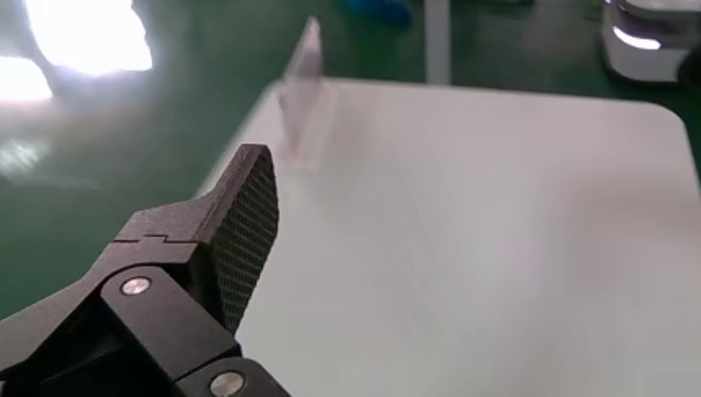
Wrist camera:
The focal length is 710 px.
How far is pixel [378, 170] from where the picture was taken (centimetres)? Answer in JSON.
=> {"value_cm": 84.1}
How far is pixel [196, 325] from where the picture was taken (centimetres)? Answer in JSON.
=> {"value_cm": 10.4}
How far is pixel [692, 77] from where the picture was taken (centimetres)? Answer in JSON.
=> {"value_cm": 193.1}
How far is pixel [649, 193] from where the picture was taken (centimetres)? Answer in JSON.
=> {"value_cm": 81.2}
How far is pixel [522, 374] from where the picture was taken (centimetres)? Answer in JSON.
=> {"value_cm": 63.5}
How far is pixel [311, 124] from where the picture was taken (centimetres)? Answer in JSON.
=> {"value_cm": 90.6}
